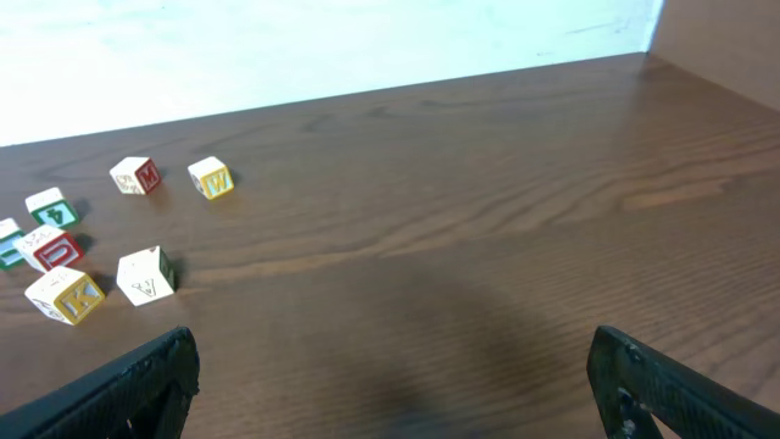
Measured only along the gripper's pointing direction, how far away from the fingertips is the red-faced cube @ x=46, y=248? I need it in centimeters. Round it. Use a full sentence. For the fingertips to be even with the red-faced cube @ x=46, y=248, the arm must advance 22 cm.
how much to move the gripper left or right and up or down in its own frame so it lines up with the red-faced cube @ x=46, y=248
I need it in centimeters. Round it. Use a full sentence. The sideways and vertical offset from the gripper's axis to the red-faced cube @ x=46, y=248 is 29 cm left and 9 cm down.
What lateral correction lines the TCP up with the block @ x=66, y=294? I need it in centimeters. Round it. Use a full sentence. Centering the tool tip on the block @ x=66, y=294 calls for a sideways translation of 24 cm left.
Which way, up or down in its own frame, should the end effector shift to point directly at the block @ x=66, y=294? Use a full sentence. For pointing at the block @ x=66, y=294, the required vertical shift in the gripper's frame is down.
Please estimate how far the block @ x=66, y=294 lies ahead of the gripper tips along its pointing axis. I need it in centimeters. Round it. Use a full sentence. Measured along the approach axis, the fingertips are short of the block @ x=66, y=294 by 17 cm.
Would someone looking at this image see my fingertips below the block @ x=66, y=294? Yes.
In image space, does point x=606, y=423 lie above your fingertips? No.
